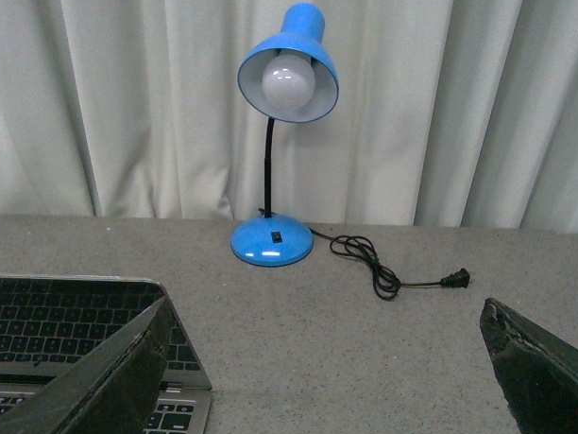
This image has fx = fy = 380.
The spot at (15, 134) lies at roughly sixty-four centimetres from the camera.
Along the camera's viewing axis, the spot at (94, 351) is seven centimetres out.
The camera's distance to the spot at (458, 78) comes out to sixty centimetres.
